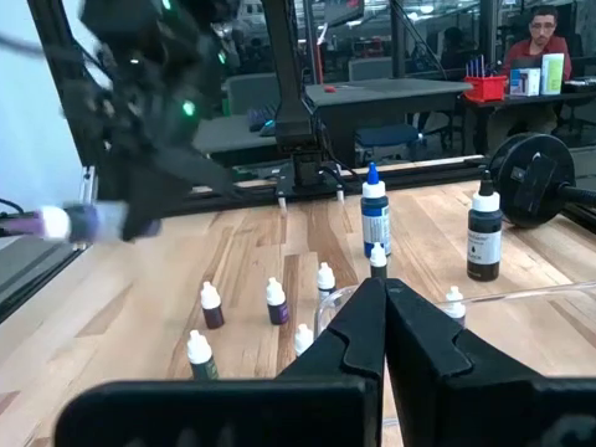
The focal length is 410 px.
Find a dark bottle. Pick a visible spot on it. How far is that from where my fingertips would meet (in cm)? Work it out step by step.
Where the fingertips would meet: at (389, 294), depth ≈ 10.9 cm
Dark bottle: at (483, 252), depth ≈ 43.3 cm
Forward = object depth - fingertip depth = 43.3 - 10.9 = 32.4 cm
Right of the fingertips ≈ 13.3 cm
Down from the fingertips ≈ 1.0 cm
Distance = √(forward² + right² + down²) = √(32.4² + 13.3² + 1.0²) = 35.0 cm
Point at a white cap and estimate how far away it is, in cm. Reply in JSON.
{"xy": [199, 349], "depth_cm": 32.7}
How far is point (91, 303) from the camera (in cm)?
47.3
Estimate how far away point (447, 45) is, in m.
3.406
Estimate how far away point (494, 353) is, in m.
0.066
